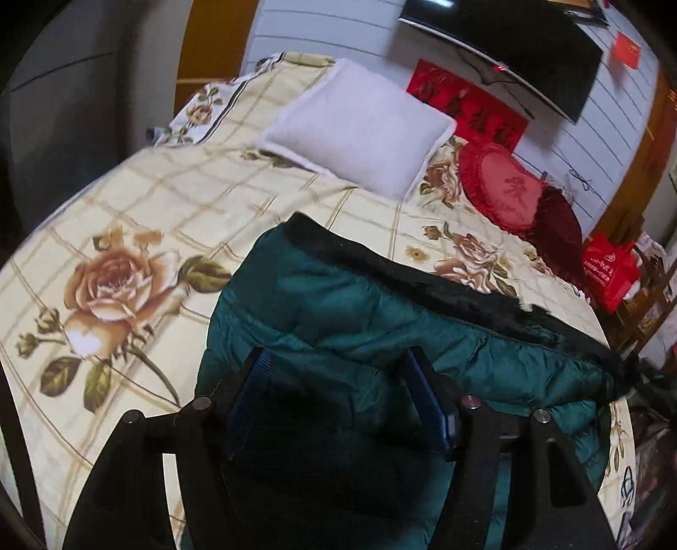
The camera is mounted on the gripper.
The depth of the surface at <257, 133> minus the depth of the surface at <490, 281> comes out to 6 inches.
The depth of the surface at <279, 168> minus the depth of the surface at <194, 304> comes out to 11 inches.
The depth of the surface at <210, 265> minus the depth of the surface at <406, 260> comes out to -5 inches.
